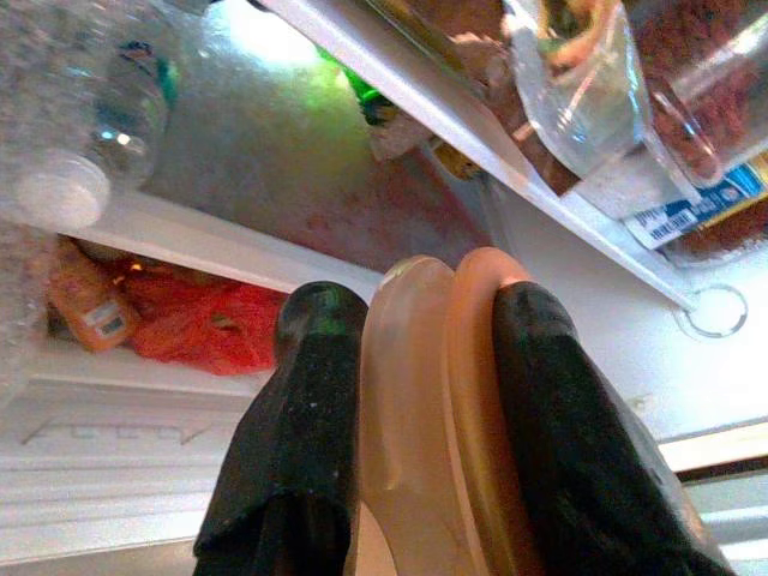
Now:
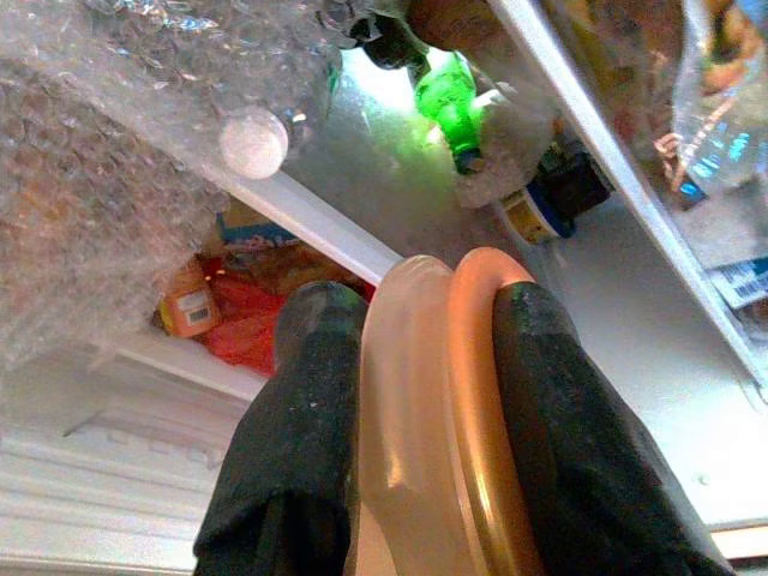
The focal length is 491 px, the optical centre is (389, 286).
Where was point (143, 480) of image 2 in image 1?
[117, 468]
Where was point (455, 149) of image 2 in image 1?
[362, 97]
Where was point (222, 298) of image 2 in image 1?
[138, 298]
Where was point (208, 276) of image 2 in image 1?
[120, 277]
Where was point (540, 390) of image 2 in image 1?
on the gripper
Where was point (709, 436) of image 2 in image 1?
[643, 365]
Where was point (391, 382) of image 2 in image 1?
moved
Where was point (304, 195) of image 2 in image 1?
[168, 209]
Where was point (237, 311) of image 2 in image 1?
[156, 310]
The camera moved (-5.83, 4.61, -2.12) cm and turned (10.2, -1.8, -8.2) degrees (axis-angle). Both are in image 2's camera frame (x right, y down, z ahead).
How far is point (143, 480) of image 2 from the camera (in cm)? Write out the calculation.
In image 1: (117, 468)
Lens distortion: small
Without the rotation = (117, 468) rotated by (-10.2, 1.8, 8.2) degrees = (85, 527)
Disparity in x = 85 − 143 = -58 px
Pixels from centre = 85 − 389 = -304 px
Depth = (focal length × move right − pixels from centre × move ahead) ÷ disparity = (491 × (-5.83) − (-304) × (-2.12)) ÷ (-58) = (-2862.53 − 644.48) ÷ (-58) = -3507.01 ÷ (-58) = 60.5 cm
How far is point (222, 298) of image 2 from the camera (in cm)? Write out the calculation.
In image 1: (138, 298)
Lens distortion: small
Without the rotation = (138, 298) rotated by (-10.2, 1.8, 8.2) degrees = (148, 350)
Disparity in x = 148 − 222 = -74 px
Pixels from centre = 148 − 389 = -241 px
Depth = (focal length × move right − pixels from centre × move ahead) ÷ disparity = (491 × (-5.83) − (-241) × (-2.12)) ÷ (-74) = (-2862.53 − 510.92) ÷ (-74) = -3373.45 ÷ (-74) = 45.6 cm
